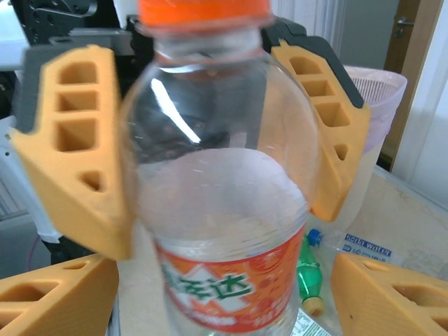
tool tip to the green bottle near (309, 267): 41.6 cm
